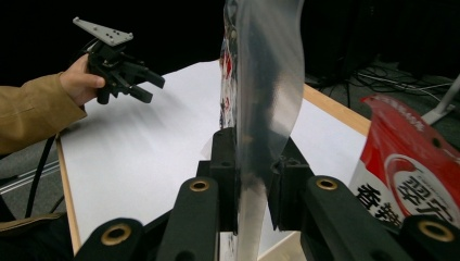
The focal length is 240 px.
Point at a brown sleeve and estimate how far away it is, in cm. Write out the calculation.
Location: (39, 110)
Endpoints: (26, 83), (44, 138)
Size in the image = √((44 - 26)² + (138 - 83)²) = 58 px
Physical size ≈ 10.8 cm
Depth = focal length · physical size / size in the image = 240 · 10.8 / 58 = 44.7 cm
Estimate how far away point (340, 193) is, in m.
0.067
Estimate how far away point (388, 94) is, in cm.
167.5
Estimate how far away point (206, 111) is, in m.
0.537
